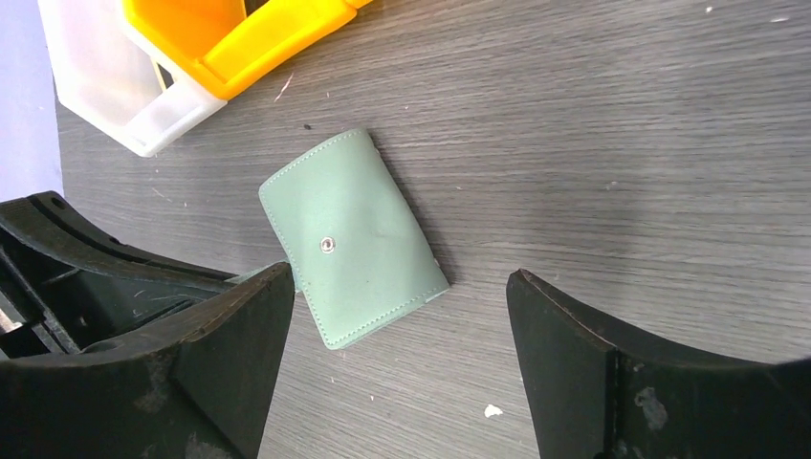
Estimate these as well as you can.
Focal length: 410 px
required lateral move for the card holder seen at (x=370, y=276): left
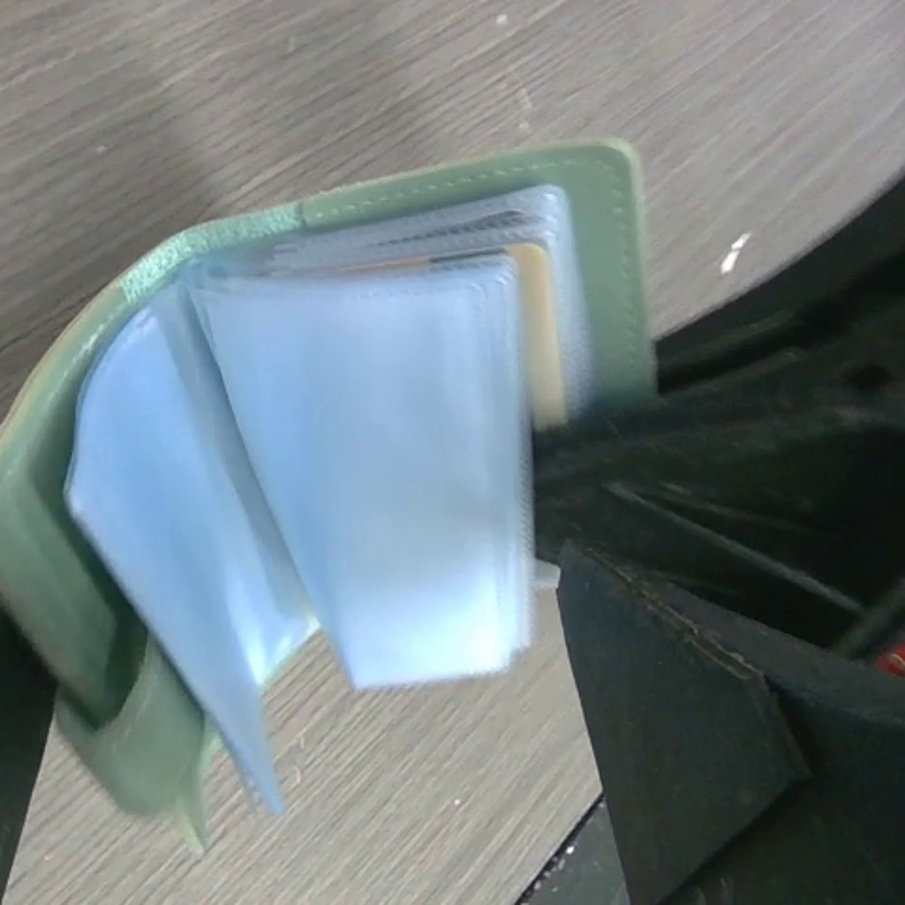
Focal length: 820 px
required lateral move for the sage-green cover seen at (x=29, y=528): left
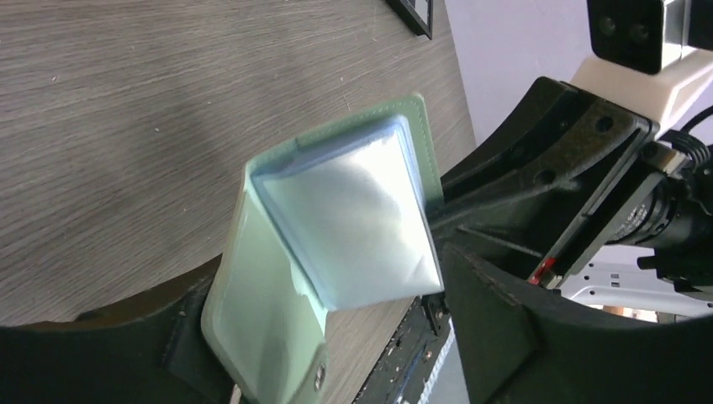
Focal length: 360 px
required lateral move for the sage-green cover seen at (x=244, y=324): left
